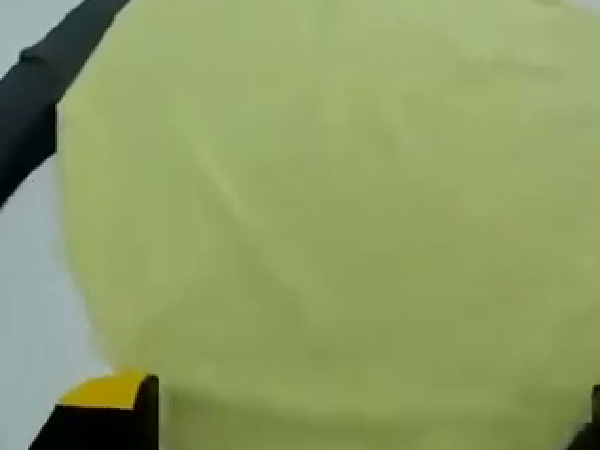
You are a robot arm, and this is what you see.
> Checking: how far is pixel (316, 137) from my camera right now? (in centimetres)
The camera is 17.6 centimetres from pixel (316, 137).
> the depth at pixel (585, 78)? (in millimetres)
Pixel (585, 78) sits about 182 millimetres away.
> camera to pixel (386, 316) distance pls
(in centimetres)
I'd estimate 13.6 centimetres.
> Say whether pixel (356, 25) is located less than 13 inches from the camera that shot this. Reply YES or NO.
YES
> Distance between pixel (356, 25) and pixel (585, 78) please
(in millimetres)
Estimated: 143 millimetres.
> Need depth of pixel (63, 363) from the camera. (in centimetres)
Maybe 13.9 centimetres.
